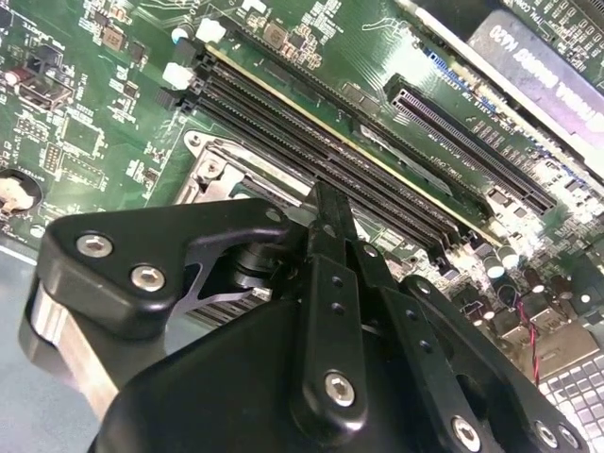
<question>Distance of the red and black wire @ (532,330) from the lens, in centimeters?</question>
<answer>~18.6 cm</answer>
